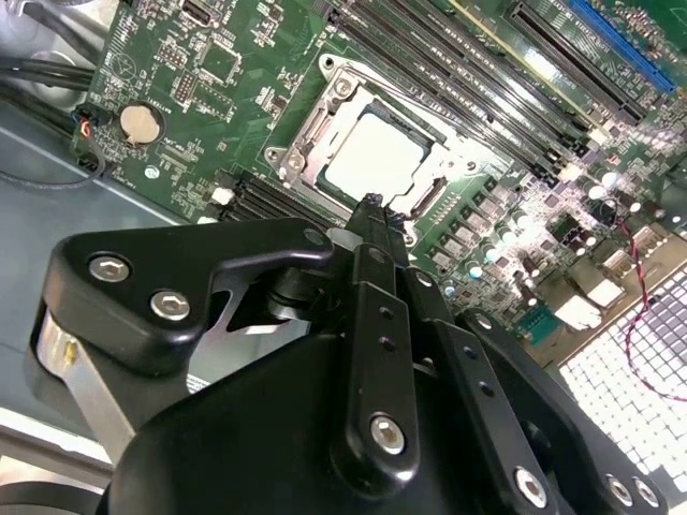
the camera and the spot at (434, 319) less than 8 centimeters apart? no
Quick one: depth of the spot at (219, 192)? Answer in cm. 22.6 centimeters
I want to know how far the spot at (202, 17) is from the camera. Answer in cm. 18.9 centimeters
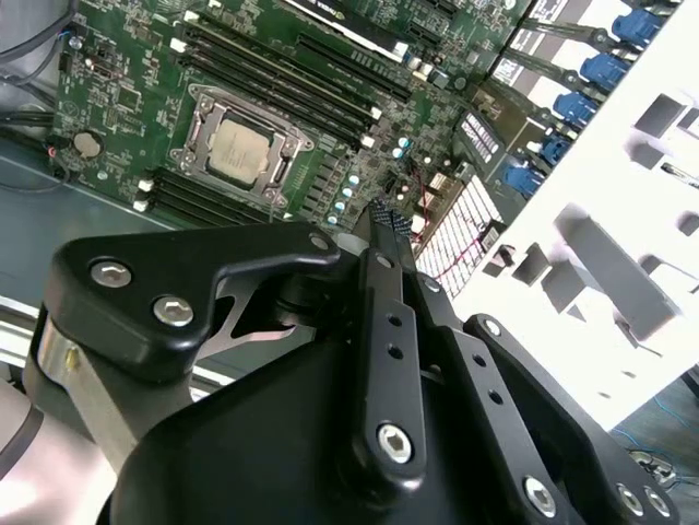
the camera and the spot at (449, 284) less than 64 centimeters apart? yes
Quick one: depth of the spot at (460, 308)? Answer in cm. 23.7 centimeters
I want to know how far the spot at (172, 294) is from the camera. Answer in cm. 7.5 centimeters
